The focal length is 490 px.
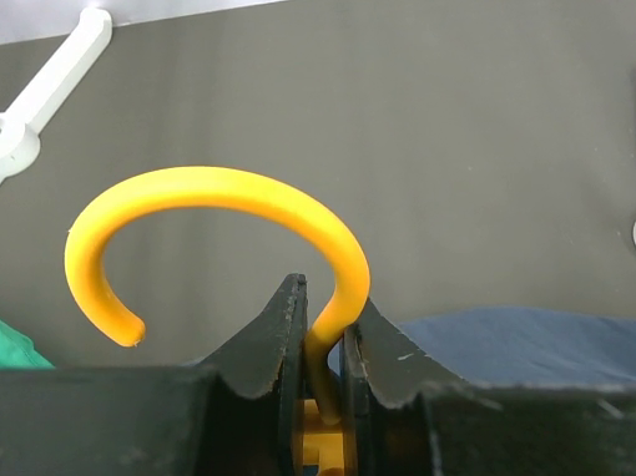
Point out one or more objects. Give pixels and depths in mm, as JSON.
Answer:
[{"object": "hook", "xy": [216, 191], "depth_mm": 85}, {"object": "cloth", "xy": [539, 347], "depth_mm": 306}]

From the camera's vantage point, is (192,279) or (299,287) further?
(192,279)

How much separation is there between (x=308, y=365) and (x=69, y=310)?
320mm

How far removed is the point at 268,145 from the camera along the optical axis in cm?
44.1

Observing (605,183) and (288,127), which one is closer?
(605,183)

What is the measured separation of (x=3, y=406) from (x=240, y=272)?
13.76 inches

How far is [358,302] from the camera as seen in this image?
0.106 metres

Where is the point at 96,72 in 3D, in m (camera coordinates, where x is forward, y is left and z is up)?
(0.509, 0.235, 0.175)

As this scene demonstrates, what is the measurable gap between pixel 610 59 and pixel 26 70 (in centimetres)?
60.4

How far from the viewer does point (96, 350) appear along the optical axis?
0.358 meters

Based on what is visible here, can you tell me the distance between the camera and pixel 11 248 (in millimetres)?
408

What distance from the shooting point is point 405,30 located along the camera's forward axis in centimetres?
50.1

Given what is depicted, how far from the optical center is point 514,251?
36.9 centimetres

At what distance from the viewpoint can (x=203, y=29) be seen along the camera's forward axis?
530 mm

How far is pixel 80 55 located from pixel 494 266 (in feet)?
1.487

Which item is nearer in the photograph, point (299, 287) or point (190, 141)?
point (299, 287)

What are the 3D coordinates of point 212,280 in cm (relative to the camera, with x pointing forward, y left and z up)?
(37.9, 8.1, -3.3)

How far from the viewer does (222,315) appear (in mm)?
364
